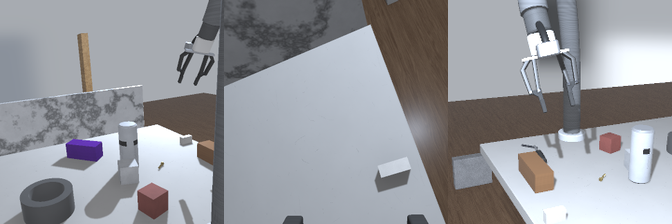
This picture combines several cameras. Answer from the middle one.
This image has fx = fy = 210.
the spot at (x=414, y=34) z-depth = 130 centimeters
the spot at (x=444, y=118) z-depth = 110 centimeters
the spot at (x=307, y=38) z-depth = 57 centimeters
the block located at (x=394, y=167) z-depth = 27 centimeters
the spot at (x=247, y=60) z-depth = 59 centimeters
